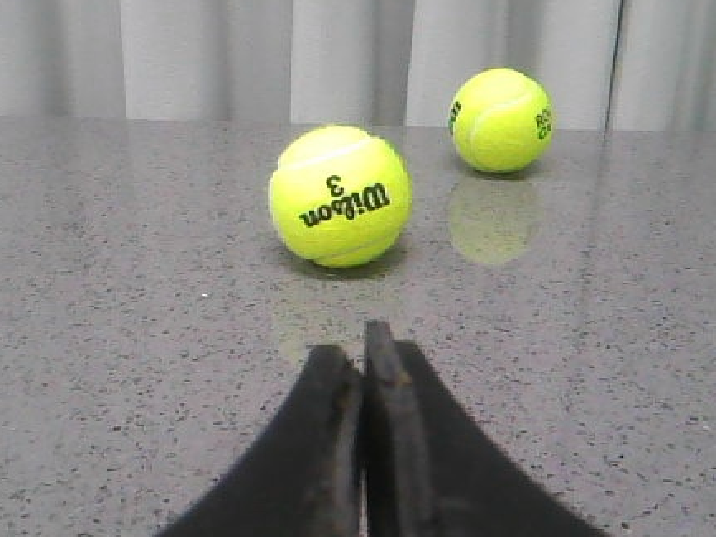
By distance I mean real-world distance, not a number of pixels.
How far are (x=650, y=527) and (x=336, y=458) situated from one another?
0.178 meters

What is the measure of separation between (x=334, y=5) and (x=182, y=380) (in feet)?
1.306

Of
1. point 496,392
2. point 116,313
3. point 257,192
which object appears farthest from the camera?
point 257,192

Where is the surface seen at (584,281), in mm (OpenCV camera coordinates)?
(107, 6, 384)

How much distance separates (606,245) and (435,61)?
268mm

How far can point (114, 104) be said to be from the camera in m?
0.665

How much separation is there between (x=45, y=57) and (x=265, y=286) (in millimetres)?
391

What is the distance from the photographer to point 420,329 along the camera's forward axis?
0.341 meters

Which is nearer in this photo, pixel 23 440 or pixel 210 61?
pixel 23 440

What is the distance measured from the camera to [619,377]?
1.007 ft

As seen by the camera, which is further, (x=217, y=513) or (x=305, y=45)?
(x=305, y=45)

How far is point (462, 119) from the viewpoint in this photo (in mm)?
519

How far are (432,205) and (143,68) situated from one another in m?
0.296

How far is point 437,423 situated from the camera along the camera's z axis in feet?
0.308

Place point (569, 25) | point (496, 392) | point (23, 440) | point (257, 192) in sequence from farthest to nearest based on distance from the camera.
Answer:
point (569, 25) → point (257, 192) → point (496, 392) → point (23, 440)

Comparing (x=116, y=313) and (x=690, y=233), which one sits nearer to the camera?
(x=116, y=313)

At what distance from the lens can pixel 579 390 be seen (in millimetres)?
299

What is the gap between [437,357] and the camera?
0.320m

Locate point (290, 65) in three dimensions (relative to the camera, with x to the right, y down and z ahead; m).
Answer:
(-0.055, -0.164, 0.643)

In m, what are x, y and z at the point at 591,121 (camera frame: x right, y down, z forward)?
(0.188, -0.119, 0.649)

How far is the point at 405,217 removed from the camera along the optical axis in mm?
387

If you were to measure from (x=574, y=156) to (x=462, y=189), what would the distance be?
11.7 cm

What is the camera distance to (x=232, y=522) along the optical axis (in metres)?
0.073
